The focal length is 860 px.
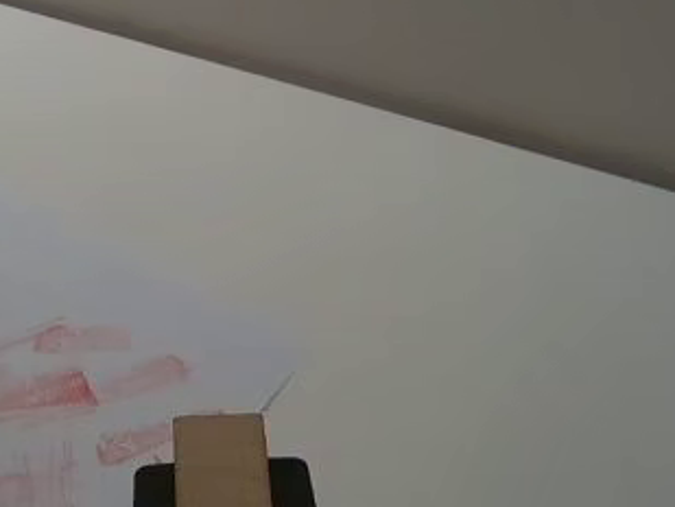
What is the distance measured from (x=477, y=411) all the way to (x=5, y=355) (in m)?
0.160

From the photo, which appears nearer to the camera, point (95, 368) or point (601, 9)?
point (95, 368)

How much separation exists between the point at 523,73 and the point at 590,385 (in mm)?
141

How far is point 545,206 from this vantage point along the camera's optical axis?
0.358m

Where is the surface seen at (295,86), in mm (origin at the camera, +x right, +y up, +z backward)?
(-20, 78, -407)

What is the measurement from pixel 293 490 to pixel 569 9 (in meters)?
0.257

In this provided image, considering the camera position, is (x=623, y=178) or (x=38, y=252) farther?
(x=623, y=178)

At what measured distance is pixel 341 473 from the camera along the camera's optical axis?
269mm

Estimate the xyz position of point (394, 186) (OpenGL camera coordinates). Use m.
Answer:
(0.022, 0.027, -0.361)

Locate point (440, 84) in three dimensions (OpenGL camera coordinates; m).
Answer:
(0.044, 0.075, -0.396)

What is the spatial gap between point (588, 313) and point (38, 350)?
0.194m

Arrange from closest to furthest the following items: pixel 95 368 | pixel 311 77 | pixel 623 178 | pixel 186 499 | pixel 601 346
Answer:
pixel 186 499
pixel 95 368
pixel 601 346
pixel 623 178
pixel 311 77

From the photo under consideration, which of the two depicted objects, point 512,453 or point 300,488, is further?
point 512,453

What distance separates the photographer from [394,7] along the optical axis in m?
0.381

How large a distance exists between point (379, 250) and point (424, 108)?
0.099 metres

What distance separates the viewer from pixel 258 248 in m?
0.331

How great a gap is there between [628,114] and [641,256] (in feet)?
0.208

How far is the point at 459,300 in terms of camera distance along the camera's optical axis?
32.1 cm

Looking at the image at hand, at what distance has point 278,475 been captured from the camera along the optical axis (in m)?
0.154

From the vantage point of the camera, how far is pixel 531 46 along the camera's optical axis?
36.6 centimetres

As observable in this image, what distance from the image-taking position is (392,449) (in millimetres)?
277

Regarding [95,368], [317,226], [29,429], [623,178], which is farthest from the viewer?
[623,178]

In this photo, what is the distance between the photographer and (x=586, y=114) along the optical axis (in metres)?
0.376
